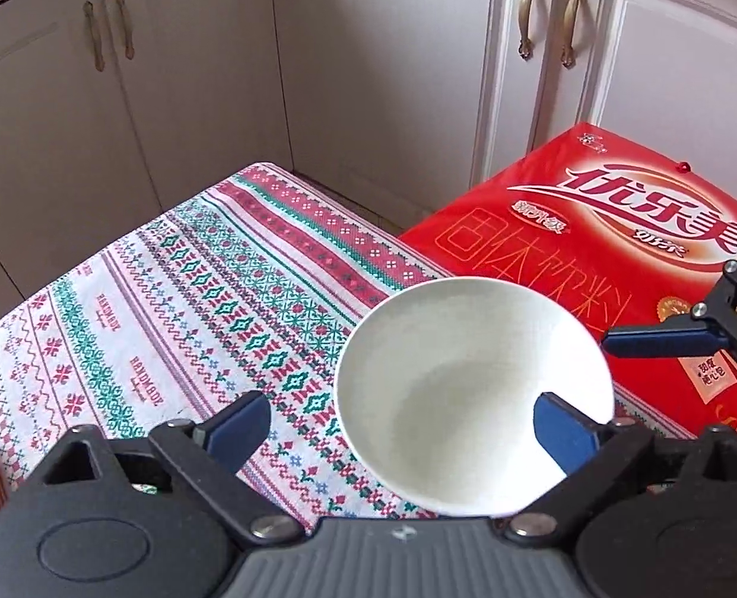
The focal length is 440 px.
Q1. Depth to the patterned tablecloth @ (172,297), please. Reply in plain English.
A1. Around 274 millimeters.

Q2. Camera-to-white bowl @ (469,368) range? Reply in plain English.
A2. About 204 millimeters.

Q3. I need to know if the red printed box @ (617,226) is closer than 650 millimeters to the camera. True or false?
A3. true

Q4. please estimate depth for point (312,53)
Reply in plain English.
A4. Maybe 843 millimeters.

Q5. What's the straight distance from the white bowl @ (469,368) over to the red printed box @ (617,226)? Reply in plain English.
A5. The distance is about 218 millimeters.

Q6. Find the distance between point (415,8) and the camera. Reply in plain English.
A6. Roughly 608 millimeters from the viewpoint.

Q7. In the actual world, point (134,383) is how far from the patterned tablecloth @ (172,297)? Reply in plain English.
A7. They're about 66 millimeters apart.

